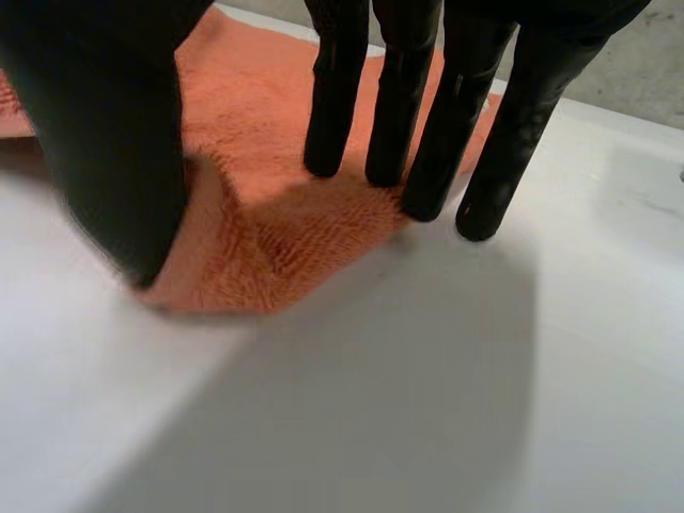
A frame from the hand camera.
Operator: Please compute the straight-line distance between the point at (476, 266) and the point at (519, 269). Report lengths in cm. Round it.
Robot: The distance from the point at (476, 266) to the point at (519, 269) is 2 centimetres.
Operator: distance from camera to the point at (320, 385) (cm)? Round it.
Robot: The image puts the point at (320, 385) at a depth of 11 centimetres.
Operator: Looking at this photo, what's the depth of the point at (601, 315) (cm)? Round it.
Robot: In this image, the depth of the point at (601, 315) is roughly 15 centimetres.
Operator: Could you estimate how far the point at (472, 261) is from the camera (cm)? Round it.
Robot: From the viewpoint of this photo, the point at (472, 261) is 16 centimetres away.
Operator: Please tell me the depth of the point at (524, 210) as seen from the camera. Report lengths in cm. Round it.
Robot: The distance between the lens and the point at (524, 210) is 20 centimetres.
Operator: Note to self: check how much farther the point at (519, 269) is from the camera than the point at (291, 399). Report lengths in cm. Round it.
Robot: The depth of the point at (519, 269) exceeds that of the point at (291, 399) by 5 centimetres.
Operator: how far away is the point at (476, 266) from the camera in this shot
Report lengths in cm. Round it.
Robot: The camera sees the point at (476, 266) at a depth of 16 centimetres.
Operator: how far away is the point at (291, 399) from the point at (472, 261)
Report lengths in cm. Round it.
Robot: Straight-line distance, the point at (472, 261) to the point at (291, 399): 9 centimetres.
